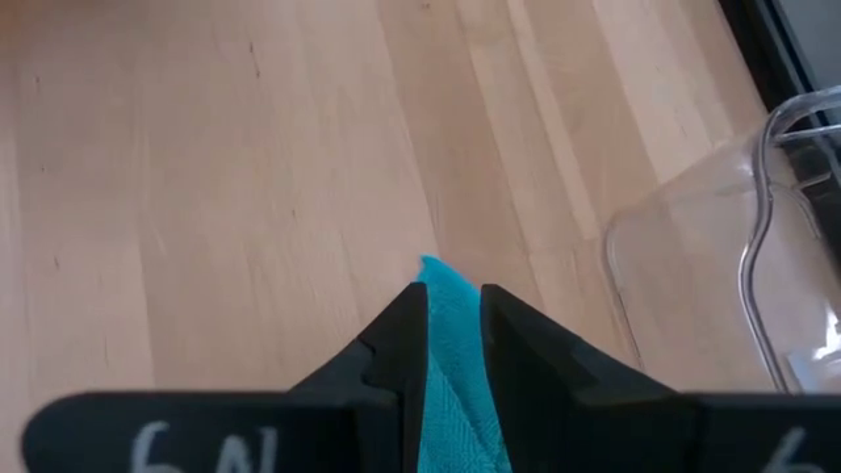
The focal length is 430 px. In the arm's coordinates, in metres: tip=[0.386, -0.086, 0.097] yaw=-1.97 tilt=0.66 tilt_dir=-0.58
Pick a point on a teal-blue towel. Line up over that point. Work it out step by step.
Teal-blue towel: pixel (452, 355)
Spot straight below the gripper: (413, 336)
Error right in the image ≈ 0.017 m
Error up in the image ≈ -0.009 m
Image right, in the arm's axes = (cos(yaw), sin(yaw)) = (cos(-1.97), sin(-1.97)) = (-0.389, -0.921)
Image up, in the arm's axes = (-sin(yaw), cos(yaw)) = (0.921, -0.389)
Move = error right × image right + error up × image up = 0.017 × (-0.389, -0.921) + (-0.009) × (0.921, -0.389) = (-0.015, -0.012) m
Goal = tip + move = (0.386, -0.086) + (-0.015, -0.012) = (0.371, -0.098) m
Length of the move = √((-0.015)² + (-0.012)²) = 0.019 m
Lined up to begin with (within 0.02 m)? 0.019 < 0.02, so yes
